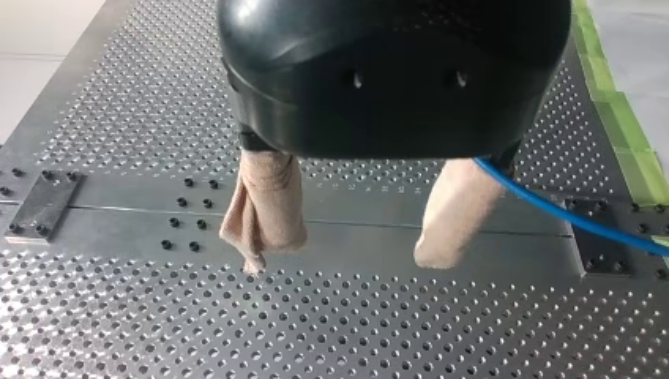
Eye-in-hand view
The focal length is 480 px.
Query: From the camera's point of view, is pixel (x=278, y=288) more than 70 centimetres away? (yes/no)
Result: No.
